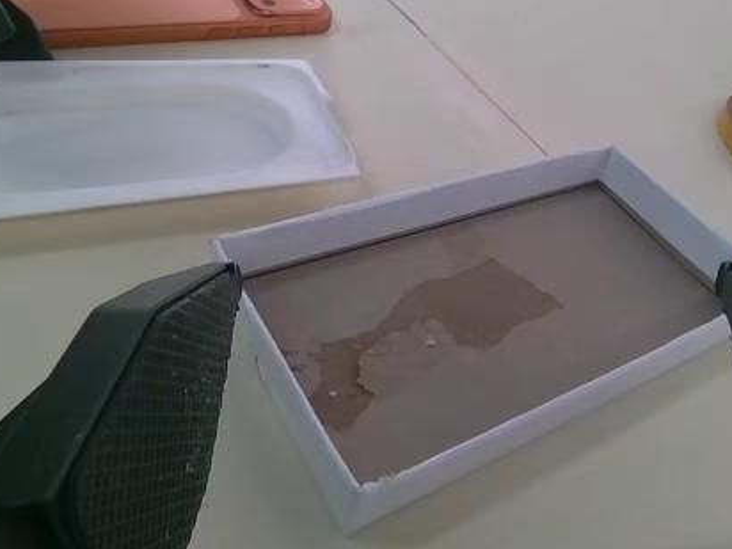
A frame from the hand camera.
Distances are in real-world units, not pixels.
Going straight from the point at (556, 484) to the point at (75, 39) covers 273 millimetres.
Between the point at (556, 484) and the point at (102, 109), the lens is nearest to the point at (556, 484).
Out of the point at (75, 39) and the point at (514, 441), closest to the camera is the point at (514, 441).
The estimated depth of the point at (443, 228) from the camera is 273 millimetres.
